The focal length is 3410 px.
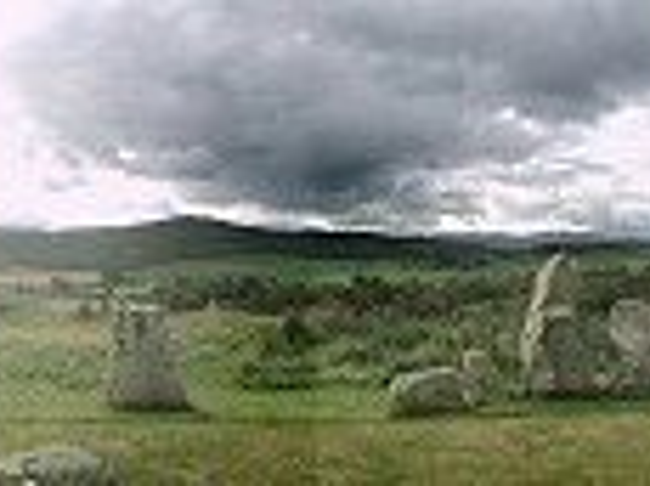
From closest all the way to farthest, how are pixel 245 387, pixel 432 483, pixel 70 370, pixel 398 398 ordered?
pixel 432 483
pixel 398 398
pixel 245 387
pixel 70 370

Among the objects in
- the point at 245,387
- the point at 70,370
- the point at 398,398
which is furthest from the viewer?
the point at 70,370

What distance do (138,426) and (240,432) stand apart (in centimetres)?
181

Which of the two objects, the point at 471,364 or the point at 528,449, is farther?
the point at 471,364

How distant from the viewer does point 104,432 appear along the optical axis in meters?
38.8

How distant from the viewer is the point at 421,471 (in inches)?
1349

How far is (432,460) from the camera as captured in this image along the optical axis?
35.1 metres

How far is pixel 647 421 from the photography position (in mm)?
40080

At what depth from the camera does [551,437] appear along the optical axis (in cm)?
3745

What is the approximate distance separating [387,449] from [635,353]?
10853 mm

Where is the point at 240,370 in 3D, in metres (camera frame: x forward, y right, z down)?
(63.31, -1.51, 2.33)

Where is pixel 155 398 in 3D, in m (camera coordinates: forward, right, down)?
(43.39, -2.08, 1.95)

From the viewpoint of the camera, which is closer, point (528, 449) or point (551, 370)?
point (528, 449)

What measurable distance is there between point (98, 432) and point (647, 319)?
10.3 meters

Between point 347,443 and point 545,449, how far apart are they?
6.94ft

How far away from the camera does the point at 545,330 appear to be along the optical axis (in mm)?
46154

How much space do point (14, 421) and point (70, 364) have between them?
31.1m

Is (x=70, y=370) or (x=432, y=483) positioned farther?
(x=70, y=370)

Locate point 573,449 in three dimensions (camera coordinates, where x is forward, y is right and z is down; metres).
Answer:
(36.23, 2.63, 2.19)

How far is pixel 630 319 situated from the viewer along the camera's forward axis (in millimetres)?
46309

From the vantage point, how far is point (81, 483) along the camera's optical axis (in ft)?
100

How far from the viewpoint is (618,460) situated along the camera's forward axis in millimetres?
35293

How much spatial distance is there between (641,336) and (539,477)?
41.1 feet
